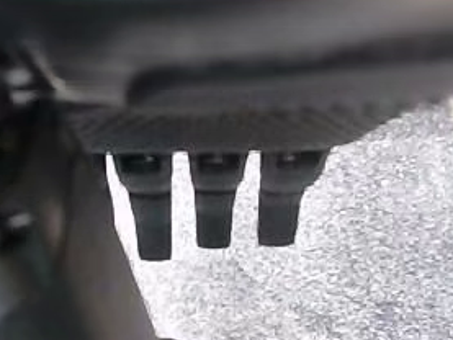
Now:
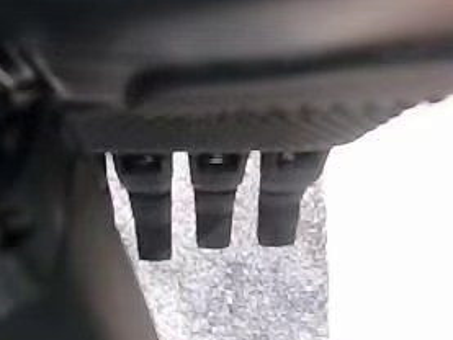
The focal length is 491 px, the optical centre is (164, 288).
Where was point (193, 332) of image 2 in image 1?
out of view
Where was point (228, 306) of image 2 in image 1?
out of view
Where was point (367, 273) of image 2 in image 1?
out of view
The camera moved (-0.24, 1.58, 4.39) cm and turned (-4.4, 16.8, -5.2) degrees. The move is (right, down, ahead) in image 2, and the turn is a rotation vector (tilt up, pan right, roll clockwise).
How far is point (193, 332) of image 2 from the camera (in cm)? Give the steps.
Match in image 1: out of view, so can't triangulate
Estimated depth ≈ 57.4 cm
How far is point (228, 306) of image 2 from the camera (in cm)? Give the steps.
Match in image 1: out of view, so can't triangulate
Estimated depth ≈ 58.5 cm
